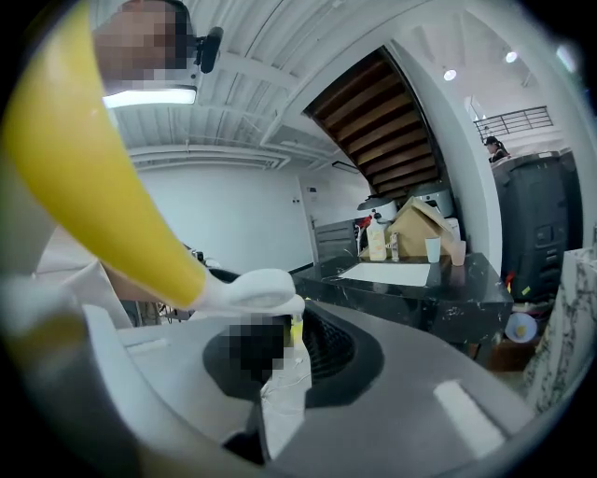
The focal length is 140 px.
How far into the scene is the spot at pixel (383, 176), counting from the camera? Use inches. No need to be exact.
Maybe 92 in.
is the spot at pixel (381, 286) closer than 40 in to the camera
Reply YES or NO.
YES
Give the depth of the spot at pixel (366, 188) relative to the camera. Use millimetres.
About 3785 mm.
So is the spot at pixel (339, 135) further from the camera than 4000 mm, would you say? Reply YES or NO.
NO
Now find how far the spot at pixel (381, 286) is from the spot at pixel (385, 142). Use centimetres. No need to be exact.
Roughly 233 cm in a straight line.
